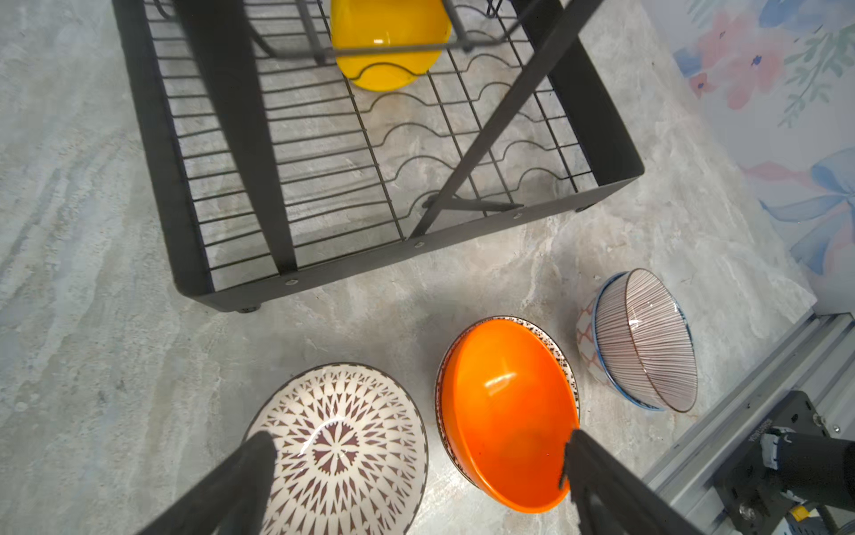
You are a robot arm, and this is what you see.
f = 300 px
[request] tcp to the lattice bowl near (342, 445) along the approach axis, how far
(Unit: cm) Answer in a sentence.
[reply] Looking down the gripper's axis, the fingertips are behind the lattice bowl near (342, 445) by 8.8 cm.
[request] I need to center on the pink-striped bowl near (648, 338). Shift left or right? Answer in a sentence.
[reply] To bring the tool in line with the pink-striped bowl near (648, 338), nudge it right.
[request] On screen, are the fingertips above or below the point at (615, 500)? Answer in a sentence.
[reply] The fingertips appear above the point at (615, 500) in the 2D image.
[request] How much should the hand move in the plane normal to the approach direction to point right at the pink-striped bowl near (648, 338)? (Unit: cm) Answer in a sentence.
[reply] The in-plane displacement from the gripper axis to the pink-striped bowl near (648, 338) amounts to 23.5 cm right and 10.2 cm down.
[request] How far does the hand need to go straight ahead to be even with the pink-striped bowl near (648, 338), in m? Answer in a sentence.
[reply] The gripper's remaining advance to be level with the pink-striped bowl near (648, 338) is 0.180 m.
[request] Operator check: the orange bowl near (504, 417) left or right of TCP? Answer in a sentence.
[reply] To grasp the orange bowl near (504, 417), the jaws have to slide right.
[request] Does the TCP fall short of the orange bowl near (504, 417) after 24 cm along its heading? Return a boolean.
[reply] False
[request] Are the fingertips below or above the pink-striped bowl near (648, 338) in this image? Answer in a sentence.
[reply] In the image, the fingertips are below the pink-striped bowl near (648, 338).
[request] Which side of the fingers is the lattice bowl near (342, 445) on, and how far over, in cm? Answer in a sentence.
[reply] The arm's lateral step to align the jaws with the lattice bowl near (342, 445) is 5.7 cm left.
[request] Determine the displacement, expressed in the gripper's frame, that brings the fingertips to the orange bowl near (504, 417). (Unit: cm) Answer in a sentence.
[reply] The fingertips will meet the orange bowl near (504, 417) after a gripper-frame move of 6.7 cm right, 10.6 cm down and 9.7 cm forward.
